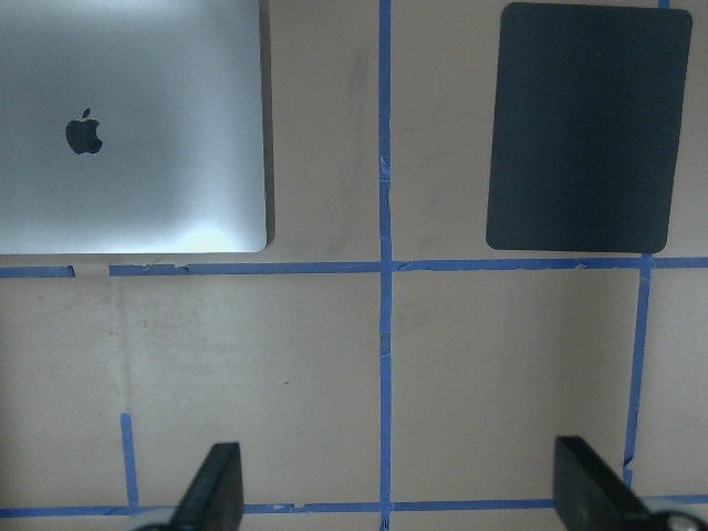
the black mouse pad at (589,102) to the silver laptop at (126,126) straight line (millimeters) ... 397
